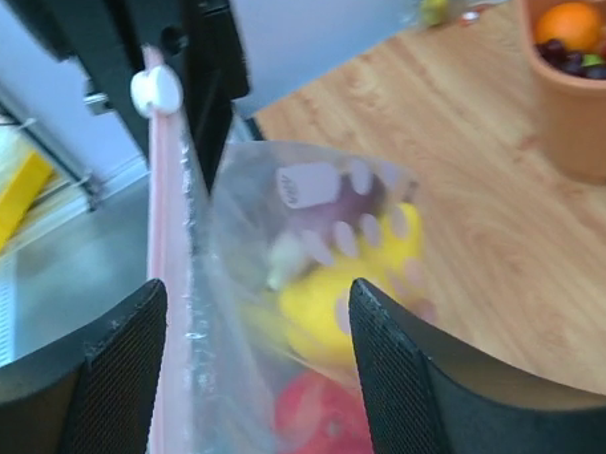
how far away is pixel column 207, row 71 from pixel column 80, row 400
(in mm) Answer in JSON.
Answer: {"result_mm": 161}
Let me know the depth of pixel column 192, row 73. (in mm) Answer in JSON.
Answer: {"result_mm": 191}
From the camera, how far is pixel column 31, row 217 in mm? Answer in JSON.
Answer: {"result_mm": 922}
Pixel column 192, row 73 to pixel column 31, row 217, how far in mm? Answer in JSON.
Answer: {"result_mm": 868}
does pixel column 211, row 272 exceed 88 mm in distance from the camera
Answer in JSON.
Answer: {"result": true}
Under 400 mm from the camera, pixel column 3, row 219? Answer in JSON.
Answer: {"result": false}
